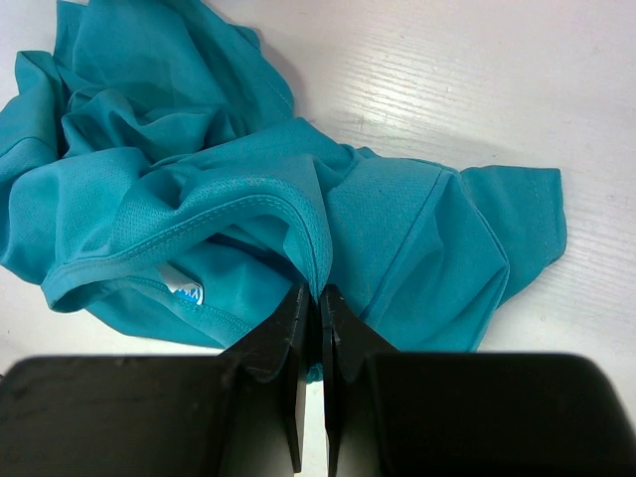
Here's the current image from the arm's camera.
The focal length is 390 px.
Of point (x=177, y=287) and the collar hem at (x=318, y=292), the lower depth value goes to the collar hem at (x=318, y=292).
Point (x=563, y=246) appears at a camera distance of 208 mm.
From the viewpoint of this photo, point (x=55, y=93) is 278 mm away.
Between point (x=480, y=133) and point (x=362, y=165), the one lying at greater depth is point (x=480, y=133).
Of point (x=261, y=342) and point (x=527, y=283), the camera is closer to point (x=261, y=342).
